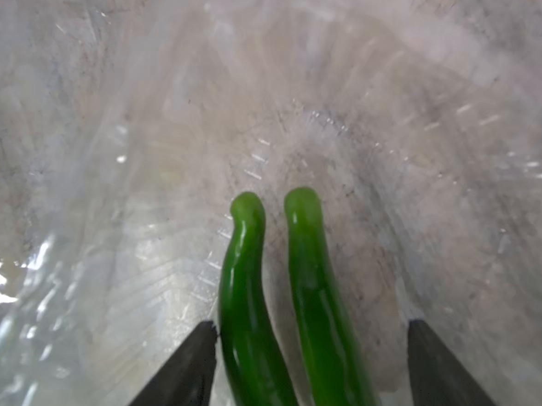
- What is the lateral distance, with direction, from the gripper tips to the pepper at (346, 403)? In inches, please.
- 0.4 in to the right, roughly.
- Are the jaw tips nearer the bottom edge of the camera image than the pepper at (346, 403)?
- No.
